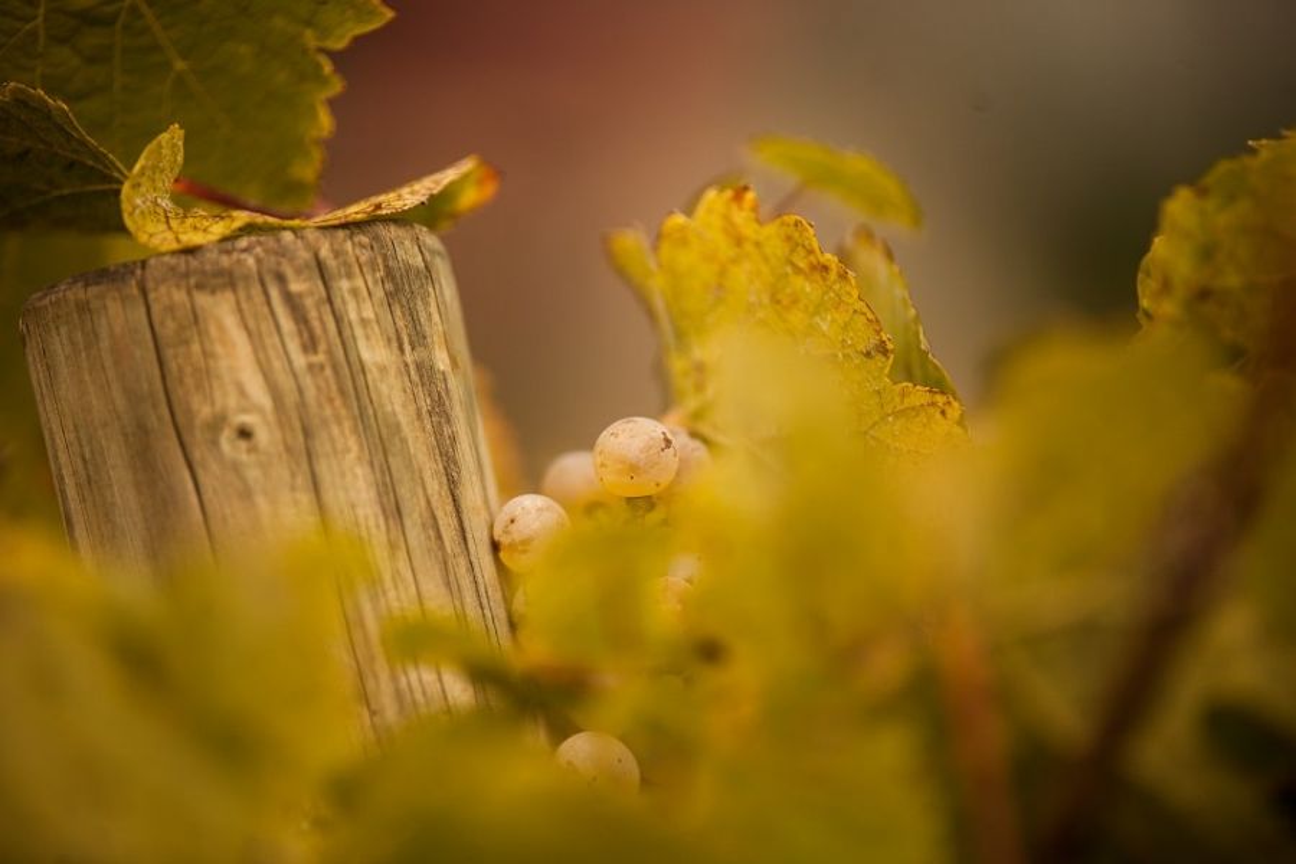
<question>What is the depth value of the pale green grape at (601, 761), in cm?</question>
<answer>The camera is 17.6 centimeters from the pale green grape at (601, 761).</answer>
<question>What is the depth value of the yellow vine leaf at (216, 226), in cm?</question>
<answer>The camera is 19.2 centimeters from the yellow vine leaf at (216, 226).</answer>
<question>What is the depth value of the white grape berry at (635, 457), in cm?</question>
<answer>The camera is 22.0 centimeters from the white grape berry at (635, 457).</answer>
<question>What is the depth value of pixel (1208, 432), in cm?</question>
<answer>The camera is 12.6 centimeters from pixel (1208, 432).</answer>
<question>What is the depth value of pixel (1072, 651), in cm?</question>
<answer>The camera is 13.4 centimeters from pixel (1072, 651).</answer>
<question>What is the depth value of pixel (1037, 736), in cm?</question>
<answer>The camera is 13.5 centimeters from pixel (1037, 736).</answer>
